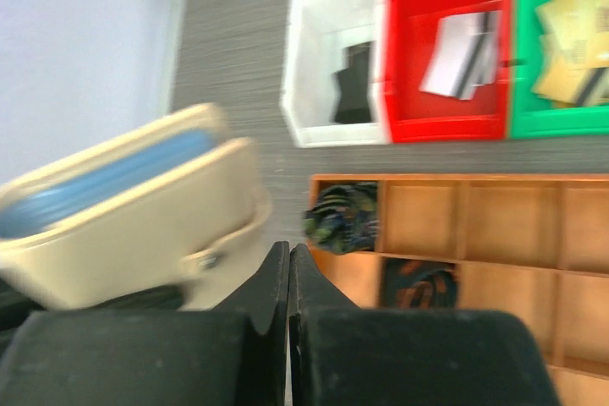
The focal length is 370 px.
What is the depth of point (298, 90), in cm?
45.6
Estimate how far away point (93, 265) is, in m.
0.11
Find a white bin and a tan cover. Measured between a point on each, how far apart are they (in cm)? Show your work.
White bin: pixel (331, 24), depth: about 48.8 cm
Tan cover: pixel (172, 234), depth: about 12.2 cm
Offset in the image plane: about 26.9 cm
Depth offset = 48.8 - 12.2 = 36.6 cm
Distance = sqrt(offset in the image plane^2 + depth offset^2) = sqrt(26.9^2 + 36.6^2) = 45.4 cm
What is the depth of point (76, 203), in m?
0.10
